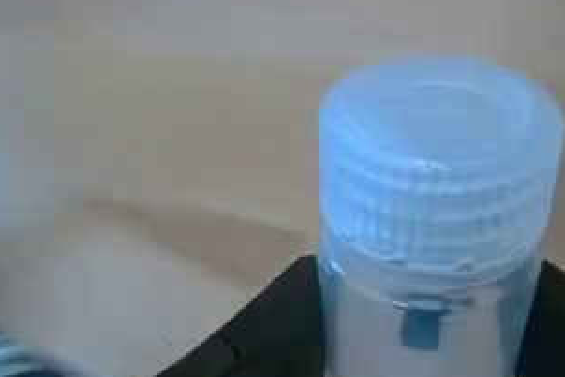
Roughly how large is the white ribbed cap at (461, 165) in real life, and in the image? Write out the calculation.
Actual size ~ 3.1 cm
Edges: (319, 158), (557, 171)
Apparent size = sqrt((557 - 319)**2 + (171 - 158)**2) = 238 px
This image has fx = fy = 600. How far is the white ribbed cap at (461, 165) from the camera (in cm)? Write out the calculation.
Depth = focal length * actual size / apparent size = 600 * 3.1 / 238 = 7.8 cm
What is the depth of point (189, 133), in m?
0.171
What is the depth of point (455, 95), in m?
0.083
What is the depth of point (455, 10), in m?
0.112
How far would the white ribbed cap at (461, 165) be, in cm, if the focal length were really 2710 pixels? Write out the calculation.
Depth = focal length * actual size / apparent size = 2710 * 3.1 / 238 = 35.3 cm
